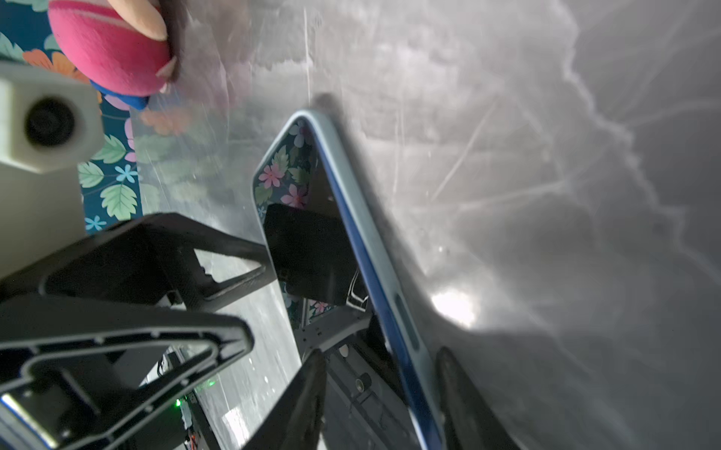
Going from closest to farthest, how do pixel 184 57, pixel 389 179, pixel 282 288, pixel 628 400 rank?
pixel 628 400 → pixel 389 179 → pixel 282 288 → pixel 184 57

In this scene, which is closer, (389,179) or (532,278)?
(532,278)

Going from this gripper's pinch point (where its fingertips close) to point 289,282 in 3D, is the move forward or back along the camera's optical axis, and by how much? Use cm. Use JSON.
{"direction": "forward", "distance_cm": 4.3}

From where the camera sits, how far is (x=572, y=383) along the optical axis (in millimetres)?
71

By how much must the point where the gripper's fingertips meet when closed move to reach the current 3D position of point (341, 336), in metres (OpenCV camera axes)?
(-0.015, 0.002, 0.024)

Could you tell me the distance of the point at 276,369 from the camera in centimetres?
19.0

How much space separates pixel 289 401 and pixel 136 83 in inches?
11.41

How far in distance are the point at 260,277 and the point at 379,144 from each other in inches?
4.47

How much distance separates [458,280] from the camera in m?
0.088

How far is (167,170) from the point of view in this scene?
31.4cm

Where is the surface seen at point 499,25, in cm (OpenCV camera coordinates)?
(3.4, -5.1, 7.1)

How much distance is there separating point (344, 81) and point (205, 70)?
16.3 cm

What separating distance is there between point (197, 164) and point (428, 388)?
0.265m

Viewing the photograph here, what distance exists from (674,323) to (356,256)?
87 mm

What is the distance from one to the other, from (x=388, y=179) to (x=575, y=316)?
0.071 m

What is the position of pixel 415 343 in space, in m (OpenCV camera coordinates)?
(0.015, 0.044, 0.094)

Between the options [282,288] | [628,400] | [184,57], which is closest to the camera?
[628,400]

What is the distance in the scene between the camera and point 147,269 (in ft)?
0.489

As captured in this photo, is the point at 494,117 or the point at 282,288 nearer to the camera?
the point at 494,117

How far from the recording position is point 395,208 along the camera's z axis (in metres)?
0.101

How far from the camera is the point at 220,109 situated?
19.3cm

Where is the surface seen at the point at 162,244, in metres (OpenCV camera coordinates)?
(-0.127, 0.015, 0.148)

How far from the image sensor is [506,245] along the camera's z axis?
77 millimetres

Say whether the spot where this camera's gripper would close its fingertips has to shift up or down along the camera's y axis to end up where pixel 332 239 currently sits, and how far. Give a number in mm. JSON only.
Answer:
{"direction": "up", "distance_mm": 41}

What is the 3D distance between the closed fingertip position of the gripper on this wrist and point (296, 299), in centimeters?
6.0

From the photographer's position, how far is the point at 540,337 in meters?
0.074
